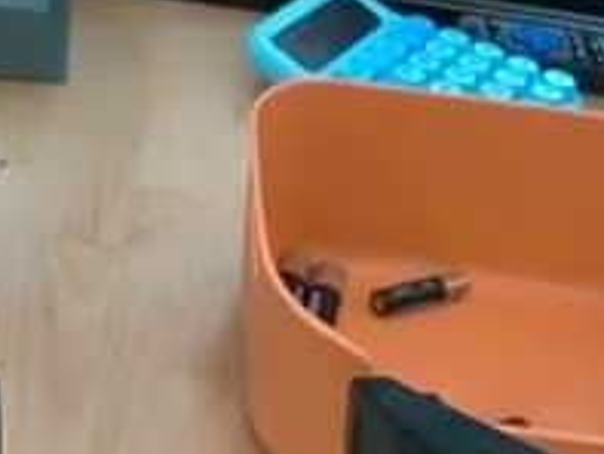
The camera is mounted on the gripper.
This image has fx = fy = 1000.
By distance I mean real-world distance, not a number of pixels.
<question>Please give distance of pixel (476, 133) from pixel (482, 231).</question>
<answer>4.5 cm</answer>
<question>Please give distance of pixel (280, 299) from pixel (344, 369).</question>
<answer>2.6 cm</answer>
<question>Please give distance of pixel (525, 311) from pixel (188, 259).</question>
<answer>13.8 cm</answer>
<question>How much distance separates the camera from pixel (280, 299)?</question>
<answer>28.2 cm</answer>
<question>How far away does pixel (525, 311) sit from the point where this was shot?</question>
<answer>42.8 cm</answer>
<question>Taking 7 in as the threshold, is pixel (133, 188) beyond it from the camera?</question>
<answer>yes</answer>
